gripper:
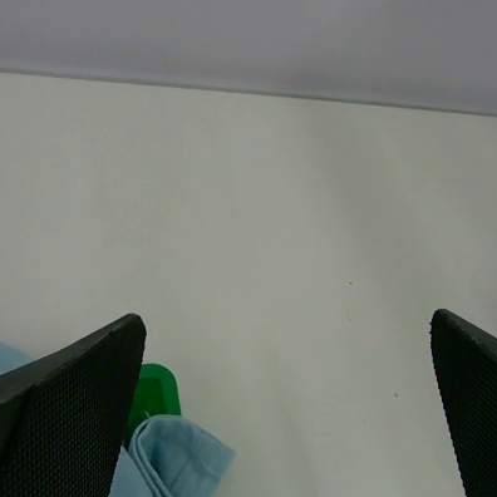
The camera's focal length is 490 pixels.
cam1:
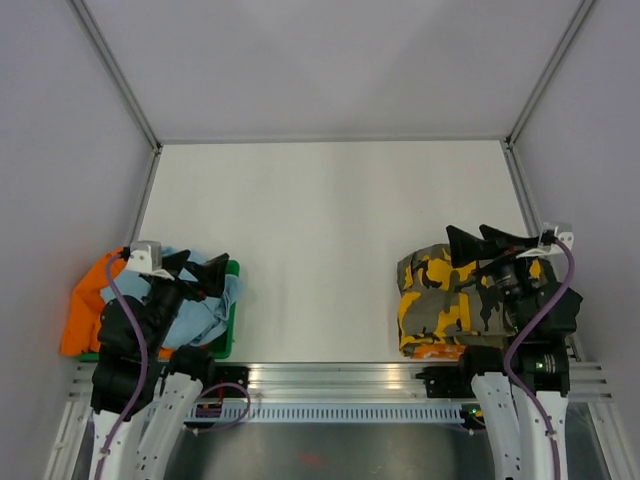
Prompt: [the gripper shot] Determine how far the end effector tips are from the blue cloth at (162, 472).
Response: 9.0 inches away.

